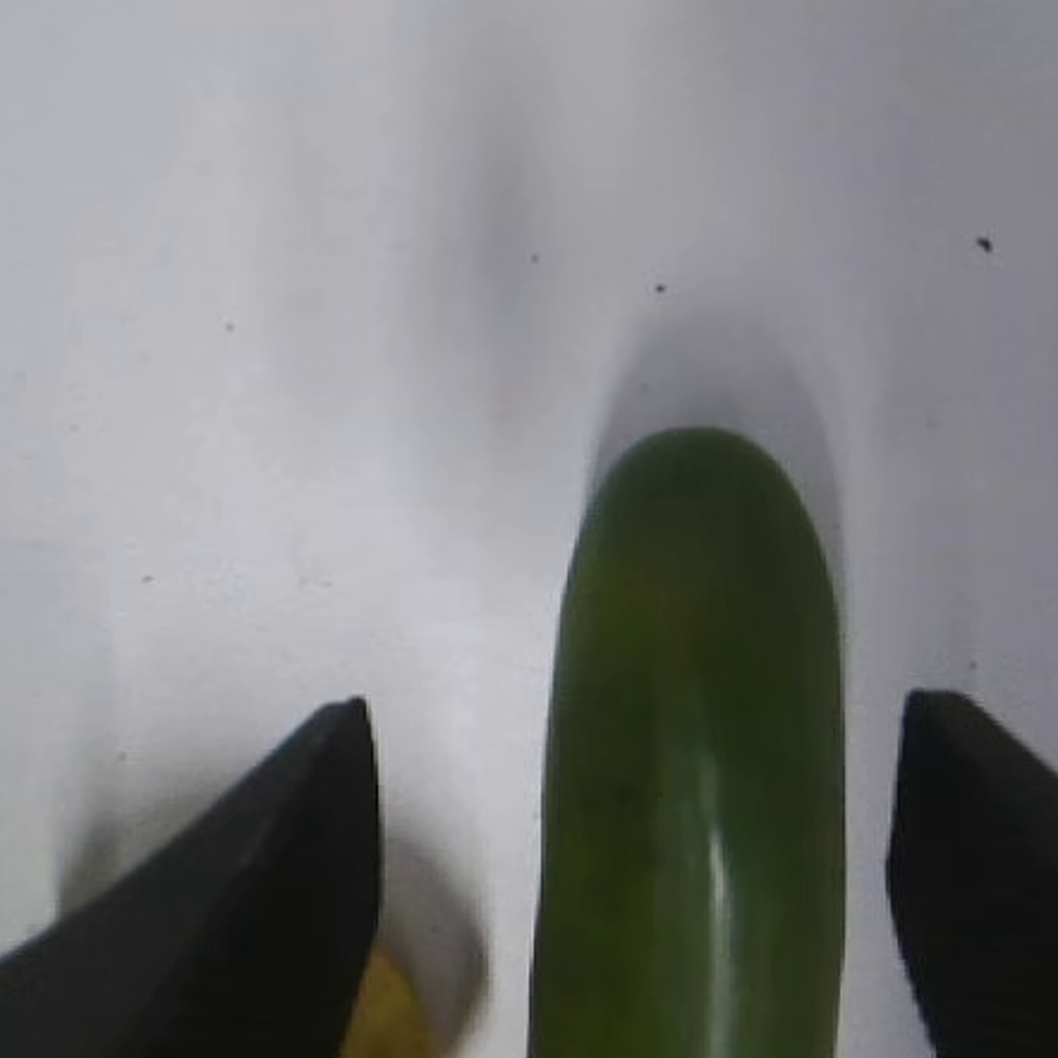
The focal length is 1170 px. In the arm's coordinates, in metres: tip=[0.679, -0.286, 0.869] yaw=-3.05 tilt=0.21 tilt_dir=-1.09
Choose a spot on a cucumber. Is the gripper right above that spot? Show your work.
Cucumber: pixel (688, 817)
Spot straight below the gripper: (647, 674)
Error right in the image ≈ 0.005 m
Error up in the image ≈ -0.019 m
Image right, in the arm's axes = (cos(yaw), sin(yaw)) = (cos(-3.05), sin(-3.05)) = (-0.996, -0.091)
Image up, in the arm's axes = (-sin(yaw), cos(yaw)) = (0.091, -0.996)
Move = error right · image right + error up · image up = 0.005 · (-0.996, -0.091) + (-0.019) · (0.091, -0.996) = (-0.007, 0.018) m
New position = tip + move = (0.679, -0.286) + (-0.007, 0.018) = (0.672, -0.268) m
Length of the move = √((-0.007)² + 0.018²) = 0.019 m
Lined up (within 0.02 m)? 0.019 < 0.02, so yes
